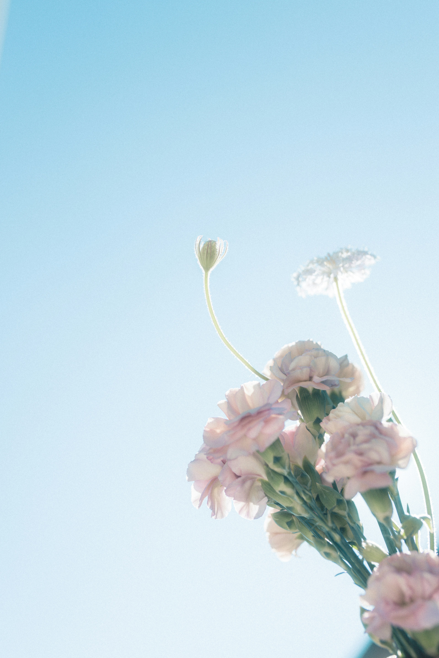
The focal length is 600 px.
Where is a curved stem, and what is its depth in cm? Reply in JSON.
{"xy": [380, 389], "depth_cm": 31.1}
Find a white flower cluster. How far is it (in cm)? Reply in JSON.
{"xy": [333, 270], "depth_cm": 36.9}
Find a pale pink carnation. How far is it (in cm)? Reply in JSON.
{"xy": [307, 367], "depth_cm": 29.5}
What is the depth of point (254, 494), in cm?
27.3
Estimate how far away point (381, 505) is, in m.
0.246
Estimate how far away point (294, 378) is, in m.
0.297
